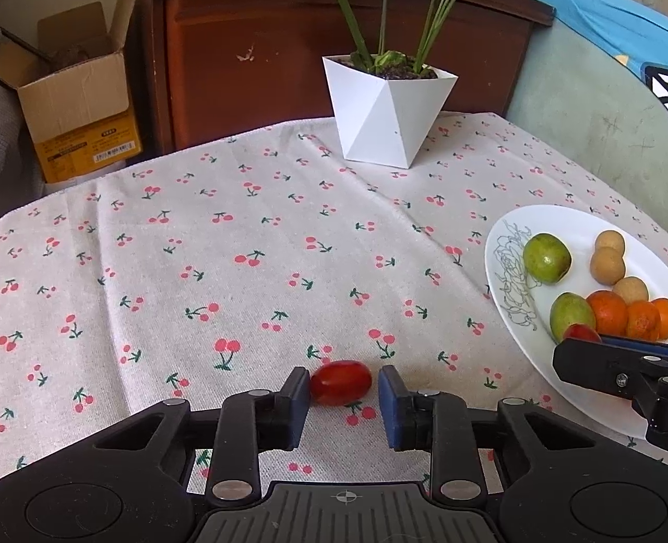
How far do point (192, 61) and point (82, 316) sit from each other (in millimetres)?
209

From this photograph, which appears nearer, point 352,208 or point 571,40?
point 352,208

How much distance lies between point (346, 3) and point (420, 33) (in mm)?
125

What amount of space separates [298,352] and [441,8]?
0.942ft

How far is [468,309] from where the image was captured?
21.6 cm

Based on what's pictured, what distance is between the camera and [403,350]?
19.1 cm

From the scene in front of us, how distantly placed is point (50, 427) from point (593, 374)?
23.0 cm

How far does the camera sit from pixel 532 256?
223 mm

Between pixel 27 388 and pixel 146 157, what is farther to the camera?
pixel 146 157

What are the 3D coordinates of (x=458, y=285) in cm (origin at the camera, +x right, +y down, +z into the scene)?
(7.6, 0.8, 22.8)

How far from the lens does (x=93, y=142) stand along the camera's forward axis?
1.233 ft

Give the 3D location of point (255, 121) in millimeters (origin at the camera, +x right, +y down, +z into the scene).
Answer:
(-72, -137, 332)

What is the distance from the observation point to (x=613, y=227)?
0.896ft

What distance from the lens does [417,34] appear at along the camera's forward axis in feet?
1.11

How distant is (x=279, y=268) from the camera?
224 mm

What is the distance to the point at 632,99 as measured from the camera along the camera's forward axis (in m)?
0.33

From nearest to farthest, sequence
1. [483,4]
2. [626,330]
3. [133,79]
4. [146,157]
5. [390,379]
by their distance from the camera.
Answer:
[390,379]
[626,330]
[483,4]
[133,79]
[146,157]

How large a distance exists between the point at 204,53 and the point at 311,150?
5.05 inches

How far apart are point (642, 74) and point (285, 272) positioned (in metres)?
0.46

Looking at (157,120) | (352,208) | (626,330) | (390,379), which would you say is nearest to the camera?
(390,379)

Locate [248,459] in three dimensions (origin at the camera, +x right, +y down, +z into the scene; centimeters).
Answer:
(-1.7, 3.7, 7.0)

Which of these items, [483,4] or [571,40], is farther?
[571,40]

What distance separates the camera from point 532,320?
0.20 meters
